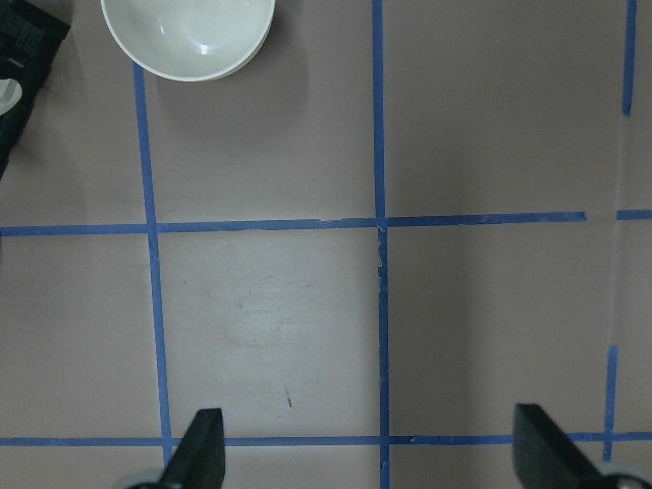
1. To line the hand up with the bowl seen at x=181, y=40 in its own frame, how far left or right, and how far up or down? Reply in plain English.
To line the gripper up with the bowl seen at x=181, y=40 in its own frame, it should move 161 millimetres to the left and 226 millimetres up.
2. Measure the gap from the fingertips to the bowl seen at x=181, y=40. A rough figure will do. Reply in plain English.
The straight-line distance between the gripper tips and the bowl seen at x=181, y=40 is 435 millimetres.
